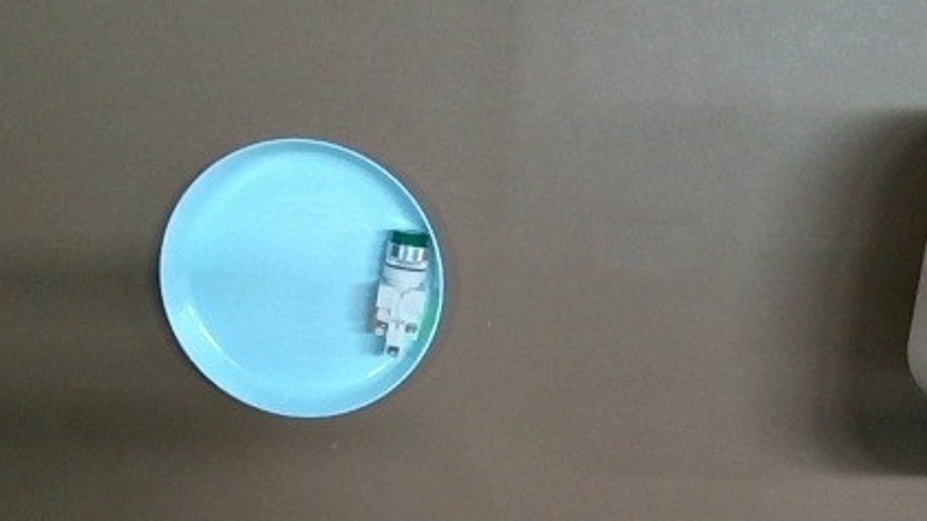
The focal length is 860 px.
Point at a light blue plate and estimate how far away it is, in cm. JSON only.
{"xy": [274, 239], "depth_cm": 56.5}
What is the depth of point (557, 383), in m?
0.603
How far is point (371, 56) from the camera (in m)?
0.537
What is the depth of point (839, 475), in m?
0.627
